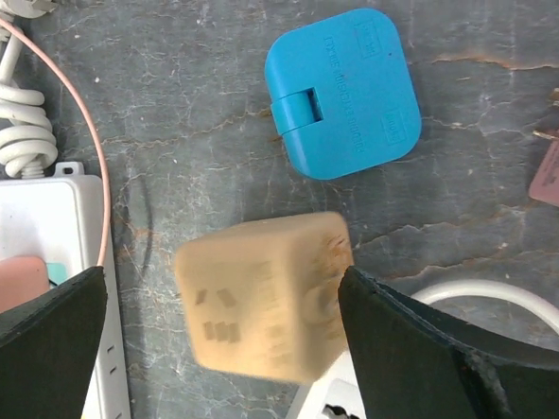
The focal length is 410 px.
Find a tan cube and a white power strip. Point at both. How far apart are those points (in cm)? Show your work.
Tan cube: pixel (260, 270), depth ~ 14.3 cm
White power strip: pixel (26, 217), depth ~ 21.2 cm
Offset in the image plane ~ 11.8 cm
Depth offset = 21.2 - 14.3 = 6.9 cm
Distance = sqrt(offset in the image plane**2 + depth offset**2) = sqrt(11.8**2 + 6.9**2) = 13.7 cm
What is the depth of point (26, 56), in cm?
23.1
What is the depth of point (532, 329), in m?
0.19
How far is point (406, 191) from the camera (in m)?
0.19
